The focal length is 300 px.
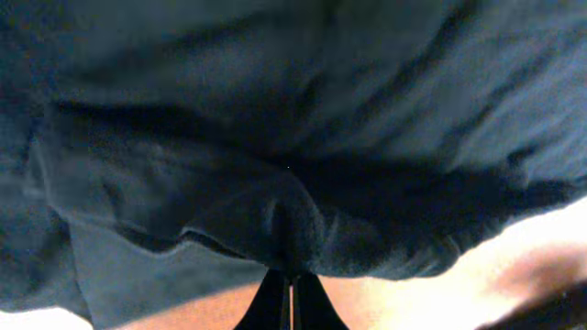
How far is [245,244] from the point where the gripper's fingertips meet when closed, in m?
0.032

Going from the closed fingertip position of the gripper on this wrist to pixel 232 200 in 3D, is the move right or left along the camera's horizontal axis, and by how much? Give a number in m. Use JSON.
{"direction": "left", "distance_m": 0.025}

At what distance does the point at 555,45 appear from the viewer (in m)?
0.149

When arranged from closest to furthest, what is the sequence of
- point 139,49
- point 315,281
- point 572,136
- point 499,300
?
1. point 315,281
2. point 139,49
3. point 572,136
4. point 499,300

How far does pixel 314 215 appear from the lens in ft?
0.452

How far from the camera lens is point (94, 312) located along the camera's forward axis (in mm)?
135

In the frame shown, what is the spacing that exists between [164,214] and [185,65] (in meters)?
0.058

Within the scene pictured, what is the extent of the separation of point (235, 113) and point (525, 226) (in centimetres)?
24.3

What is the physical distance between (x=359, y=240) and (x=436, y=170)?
0.194 feet

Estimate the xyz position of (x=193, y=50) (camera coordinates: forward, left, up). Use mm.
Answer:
(102, 34, 39)

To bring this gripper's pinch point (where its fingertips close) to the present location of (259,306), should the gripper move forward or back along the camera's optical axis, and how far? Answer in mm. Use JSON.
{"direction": "back", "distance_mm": 32}

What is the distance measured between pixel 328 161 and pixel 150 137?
77 millimetres

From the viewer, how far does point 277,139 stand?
12.9 cm

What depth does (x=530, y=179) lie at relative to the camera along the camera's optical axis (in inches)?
7.75

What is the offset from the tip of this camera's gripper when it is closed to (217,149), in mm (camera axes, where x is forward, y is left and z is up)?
(25, 30, 40)

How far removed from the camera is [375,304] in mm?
216

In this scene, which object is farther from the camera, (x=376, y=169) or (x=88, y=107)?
(x=376, y=169)

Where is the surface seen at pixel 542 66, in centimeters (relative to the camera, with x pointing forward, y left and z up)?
(15.3, -12.9, 5.2)

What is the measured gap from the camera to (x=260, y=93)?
11.6 centimetres

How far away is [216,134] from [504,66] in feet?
0.472

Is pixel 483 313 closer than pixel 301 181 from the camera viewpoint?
No

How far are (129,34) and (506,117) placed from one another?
0.185m

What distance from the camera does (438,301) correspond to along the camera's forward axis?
9.52 inches

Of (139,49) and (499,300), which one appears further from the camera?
(499,300)

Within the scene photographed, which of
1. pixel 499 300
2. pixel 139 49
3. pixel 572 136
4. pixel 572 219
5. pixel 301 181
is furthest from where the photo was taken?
pixel 499 300

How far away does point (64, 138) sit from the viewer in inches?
3.92

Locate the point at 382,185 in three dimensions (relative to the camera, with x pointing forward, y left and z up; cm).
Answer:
(16.0, -4.7, -1.1)
